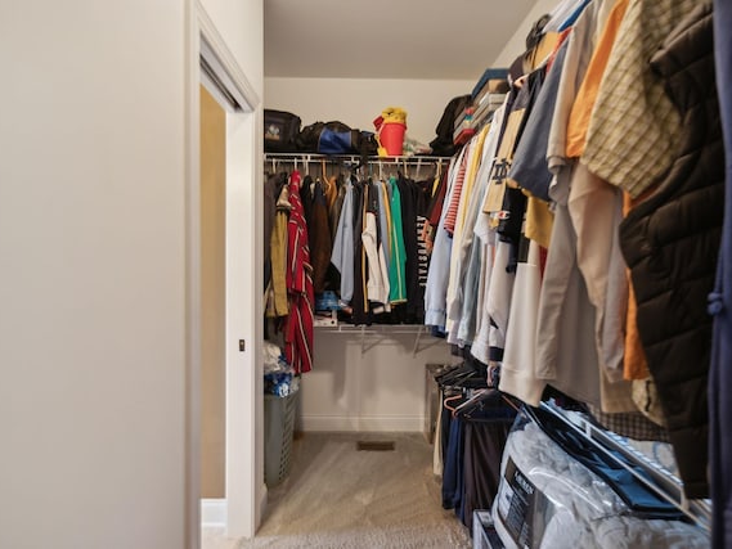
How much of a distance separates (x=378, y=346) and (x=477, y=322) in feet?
5.42

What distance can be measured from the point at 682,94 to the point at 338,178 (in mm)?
1867

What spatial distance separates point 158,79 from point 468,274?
99cm

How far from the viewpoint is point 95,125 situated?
589 mm

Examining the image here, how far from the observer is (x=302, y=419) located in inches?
101

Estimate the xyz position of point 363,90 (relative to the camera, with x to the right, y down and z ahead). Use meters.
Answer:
(-0.02, -1.36, 2.48)

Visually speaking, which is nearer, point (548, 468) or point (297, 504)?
point (548, 468)

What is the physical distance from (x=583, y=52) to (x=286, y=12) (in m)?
1.72

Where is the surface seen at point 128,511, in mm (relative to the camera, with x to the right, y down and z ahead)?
(-487, 484, 680)

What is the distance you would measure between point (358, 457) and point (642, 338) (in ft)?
6.93

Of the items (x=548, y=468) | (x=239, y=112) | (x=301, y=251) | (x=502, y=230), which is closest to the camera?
(x=502, y=230)

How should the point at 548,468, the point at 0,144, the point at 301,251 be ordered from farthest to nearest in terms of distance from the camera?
the point at 301,251, the point at 548,468, the point at 0,144

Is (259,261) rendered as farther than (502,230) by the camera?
Yes

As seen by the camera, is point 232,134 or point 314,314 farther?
point 314,314

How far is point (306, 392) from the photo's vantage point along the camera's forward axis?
2580mm

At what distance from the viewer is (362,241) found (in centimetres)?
201

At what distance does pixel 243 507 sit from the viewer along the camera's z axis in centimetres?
155

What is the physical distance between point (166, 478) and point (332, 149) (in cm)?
188

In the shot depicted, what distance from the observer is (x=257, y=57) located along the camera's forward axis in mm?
1573

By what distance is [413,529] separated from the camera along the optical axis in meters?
1.64

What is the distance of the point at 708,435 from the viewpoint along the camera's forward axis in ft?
1.63

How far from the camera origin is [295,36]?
2.03 metres

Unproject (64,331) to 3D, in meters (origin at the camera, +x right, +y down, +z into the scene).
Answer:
(-0.49, 0.09, 0.54)
